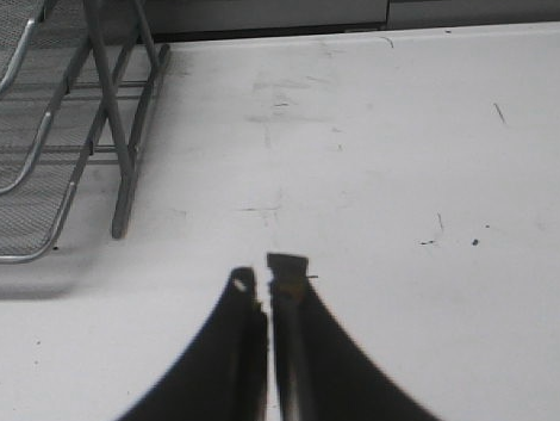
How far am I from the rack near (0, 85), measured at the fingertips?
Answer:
28.6 centimeters
